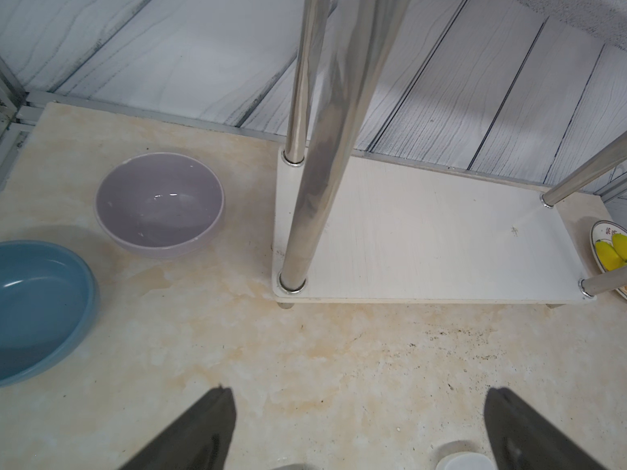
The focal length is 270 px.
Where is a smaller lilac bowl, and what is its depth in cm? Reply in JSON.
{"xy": [160, 195], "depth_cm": 31.2}
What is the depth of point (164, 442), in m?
0.068
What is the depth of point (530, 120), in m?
0.509
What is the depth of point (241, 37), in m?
0.343
